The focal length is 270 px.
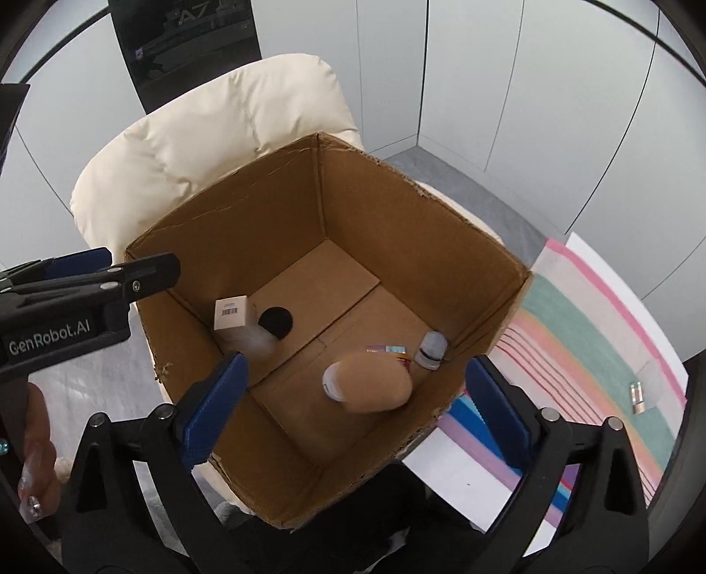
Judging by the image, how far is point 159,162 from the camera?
31.5 centimetres

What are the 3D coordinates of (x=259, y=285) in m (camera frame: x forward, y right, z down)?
(0.428, -0.157, 0.009)

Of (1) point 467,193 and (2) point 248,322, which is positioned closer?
(2) point 248,322

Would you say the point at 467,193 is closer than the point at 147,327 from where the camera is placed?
No

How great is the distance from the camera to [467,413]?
0.293m

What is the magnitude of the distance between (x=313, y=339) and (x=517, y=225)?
1054 millimetres

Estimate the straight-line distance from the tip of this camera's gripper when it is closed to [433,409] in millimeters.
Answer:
78

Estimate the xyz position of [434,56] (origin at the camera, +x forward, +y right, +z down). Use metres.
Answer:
(0.864, 0.350, -0.980)

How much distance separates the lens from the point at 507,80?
27.40 inches

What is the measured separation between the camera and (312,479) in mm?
240

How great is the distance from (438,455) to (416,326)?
0.192 metres

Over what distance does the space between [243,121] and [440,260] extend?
0.377 m

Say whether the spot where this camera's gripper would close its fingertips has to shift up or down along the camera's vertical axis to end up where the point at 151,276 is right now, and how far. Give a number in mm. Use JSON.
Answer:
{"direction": "up", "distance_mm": 38}

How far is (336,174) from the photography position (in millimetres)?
334

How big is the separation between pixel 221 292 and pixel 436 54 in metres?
1.239

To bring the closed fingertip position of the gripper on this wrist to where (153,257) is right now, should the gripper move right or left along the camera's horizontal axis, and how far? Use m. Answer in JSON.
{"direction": "left", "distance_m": 0.102}

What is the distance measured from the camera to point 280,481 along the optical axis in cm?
17.9

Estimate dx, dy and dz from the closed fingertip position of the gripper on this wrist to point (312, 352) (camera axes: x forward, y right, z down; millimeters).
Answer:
(250, -62, 68)

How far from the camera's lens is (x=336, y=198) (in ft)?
1.214

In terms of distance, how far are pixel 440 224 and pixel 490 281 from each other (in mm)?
74

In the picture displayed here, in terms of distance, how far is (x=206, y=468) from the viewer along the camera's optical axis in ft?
0.658

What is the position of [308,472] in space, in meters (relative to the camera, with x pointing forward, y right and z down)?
(0.254, -0.054, 0.223)

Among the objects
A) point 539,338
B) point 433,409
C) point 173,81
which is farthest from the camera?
point 173,81

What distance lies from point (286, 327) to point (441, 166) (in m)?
1.193

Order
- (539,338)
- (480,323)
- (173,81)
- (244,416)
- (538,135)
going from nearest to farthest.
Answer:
(244,416)
(480,323)
(539,338)
(173,81)
(538,135)

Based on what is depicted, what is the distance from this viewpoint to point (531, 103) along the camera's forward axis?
0.680 meters

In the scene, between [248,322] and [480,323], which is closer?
[480,323]
